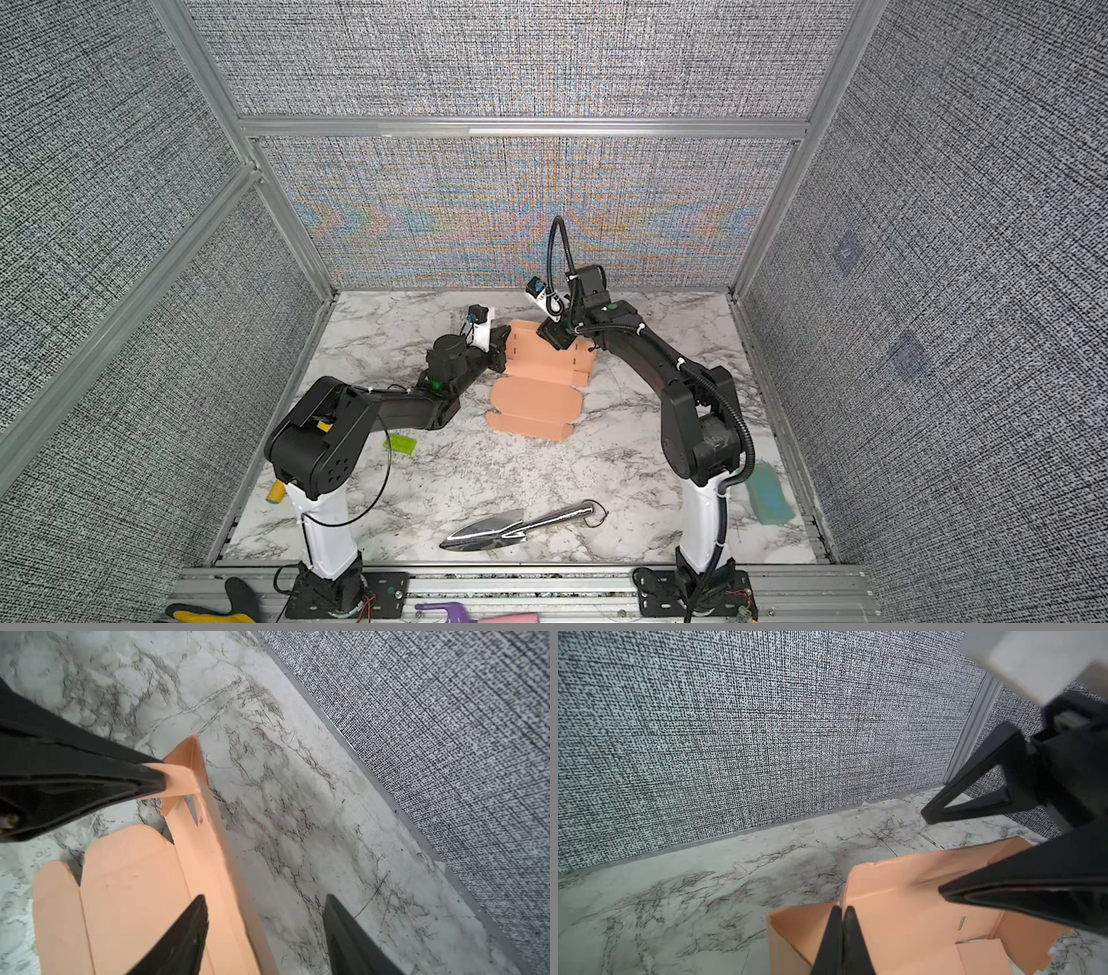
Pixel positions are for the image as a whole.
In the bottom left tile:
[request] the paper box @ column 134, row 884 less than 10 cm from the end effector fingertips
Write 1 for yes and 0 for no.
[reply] 0
